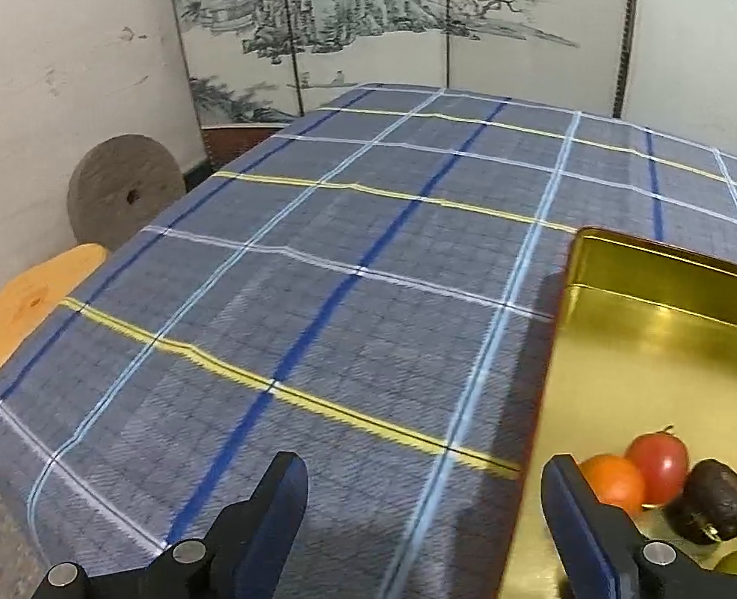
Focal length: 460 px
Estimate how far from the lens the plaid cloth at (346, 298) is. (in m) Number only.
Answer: 0.297
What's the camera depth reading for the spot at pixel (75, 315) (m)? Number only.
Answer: 0.319
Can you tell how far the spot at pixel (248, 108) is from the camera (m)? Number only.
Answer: 1.485
